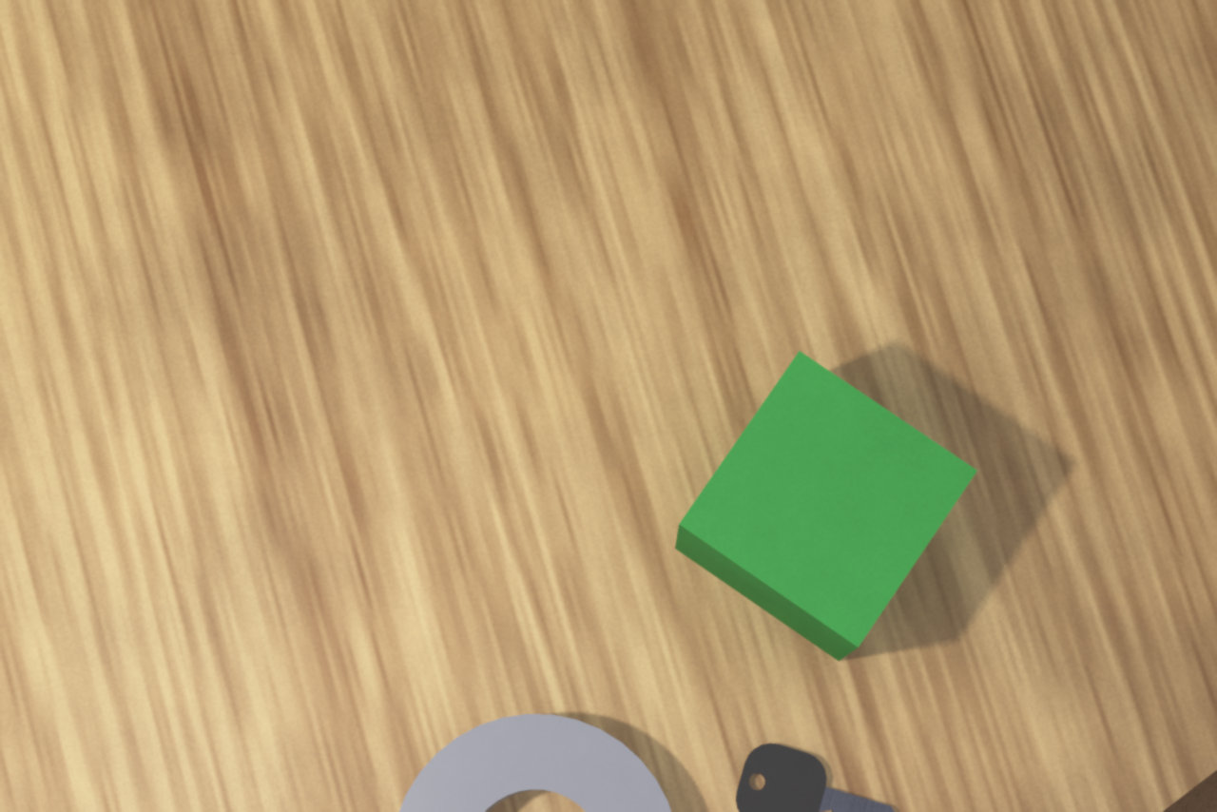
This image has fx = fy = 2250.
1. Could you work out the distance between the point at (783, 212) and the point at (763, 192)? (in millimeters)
7 mm.
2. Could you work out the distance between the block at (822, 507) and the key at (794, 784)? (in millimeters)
75 mm.
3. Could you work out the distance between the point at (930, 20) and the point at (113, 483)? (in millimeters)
235 mm.
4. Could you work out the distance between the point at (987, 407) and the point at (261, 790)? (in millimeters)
199 mm.
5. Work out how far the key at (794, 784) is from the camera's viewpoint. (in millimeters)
534 mm.
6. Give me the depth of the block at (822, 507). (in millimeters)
501 mm.
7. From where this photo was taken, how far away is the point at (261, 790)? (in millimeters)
539 mm.
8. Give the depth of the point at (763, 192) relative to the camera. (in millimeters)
563 mm.
